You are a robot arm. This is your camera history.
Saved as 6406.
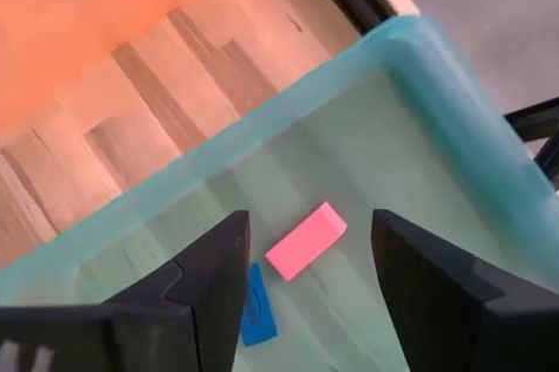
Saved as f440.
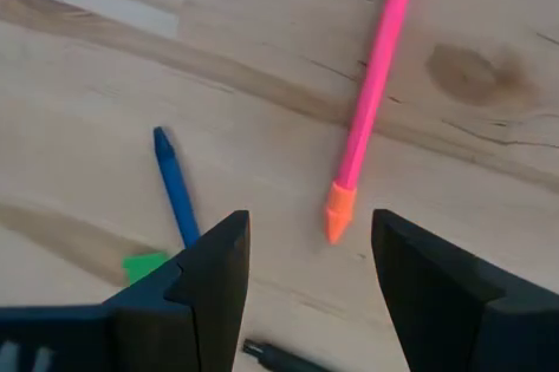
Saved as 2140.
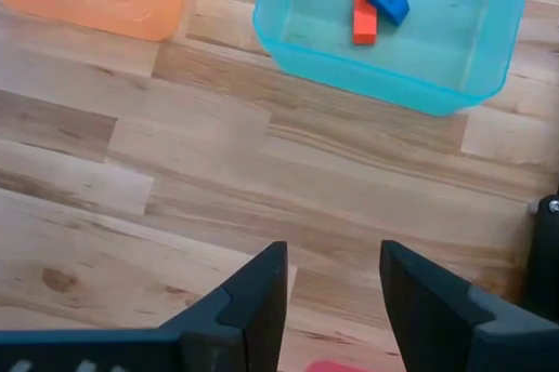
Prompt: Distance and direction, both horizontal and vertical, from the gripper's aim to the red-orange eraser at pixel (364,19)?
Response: right 4.1 cm and up 9.3 cm

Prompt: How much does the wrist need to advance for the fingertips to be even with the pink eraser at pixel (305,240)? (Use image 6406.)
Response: 10.7 cm

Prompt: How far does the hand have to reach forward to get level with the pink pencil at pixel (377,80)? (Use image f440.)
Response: 4.3 cm

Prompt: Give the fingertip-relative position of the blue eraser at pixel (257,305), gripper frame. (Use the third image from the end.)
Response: left 2.3 cm, down 10.2 cm and forward 8.3 cm

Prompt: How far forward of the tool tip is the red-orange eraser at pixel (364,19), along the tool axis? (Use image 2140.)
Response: 25.2 cm

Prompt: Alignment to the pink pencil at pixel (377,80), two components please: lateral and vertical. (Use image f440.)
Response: right 2.4 cm and up 3.4 cm

